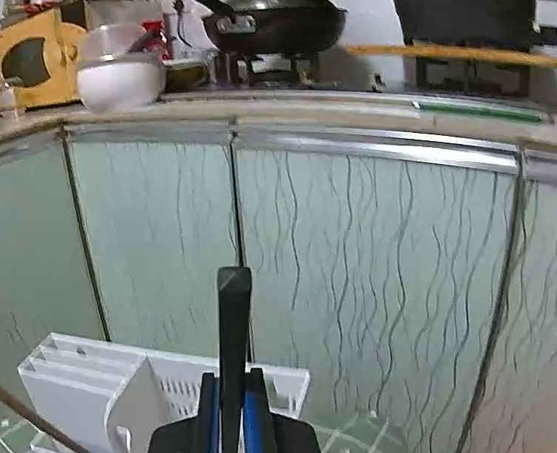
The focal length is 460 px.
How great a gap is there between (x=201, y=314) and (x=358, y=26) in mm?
839

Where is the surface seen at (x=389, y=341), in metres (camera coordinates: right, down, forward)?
(0.186, 0.185, 0.724)

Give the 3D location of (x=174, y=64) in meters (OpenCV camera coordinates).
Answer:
(-0.230, -0.378, 0.991)

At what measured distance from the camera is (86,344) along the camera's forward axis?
36.7 centimetres

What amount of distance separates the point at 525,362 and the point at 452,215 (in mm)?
249

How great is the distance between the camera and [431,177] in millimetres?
604

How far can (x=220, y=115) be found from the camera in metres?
0.738

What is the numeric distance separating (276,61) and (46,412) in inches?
37.27

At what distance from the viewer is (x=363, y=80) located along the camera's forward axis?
118.2 centimetres

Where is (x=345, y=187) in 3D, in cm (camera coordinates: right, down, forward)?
(9.9, -5.9, 67.4)

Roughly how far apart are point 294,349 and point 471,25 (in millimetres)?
674

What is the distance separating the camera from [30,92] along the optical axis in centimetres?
116.2

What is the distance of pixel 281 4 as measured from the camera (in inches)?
32.60

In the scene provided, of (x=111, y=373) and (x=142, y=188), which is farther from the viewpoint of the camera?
(x=142, y=188)

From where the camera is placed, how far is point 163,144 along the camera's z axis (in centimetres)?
81.2

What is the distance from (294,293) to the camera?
2.585 ft

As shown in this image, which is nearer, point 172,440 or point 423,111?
point 172,440

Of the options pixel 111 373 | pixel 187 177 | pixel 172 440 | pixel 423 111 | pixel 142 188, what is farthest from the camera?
pixel 142 188

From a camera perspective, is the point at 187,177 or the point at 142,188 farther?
the point at 142,188

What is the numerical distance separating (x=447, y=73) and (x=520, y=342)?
530 mm

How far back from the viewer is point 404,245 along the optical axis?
65.7 cm

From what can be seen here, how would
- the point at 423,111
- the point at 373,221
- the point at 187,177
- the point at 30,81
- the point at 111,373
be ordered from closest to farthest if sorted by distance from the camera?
the point at 111,373 → the point at 423,111 → the point at 373,221 → the point at 187,177 → the point at 30,81

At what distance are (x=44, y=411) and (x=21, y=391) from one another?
718 mm
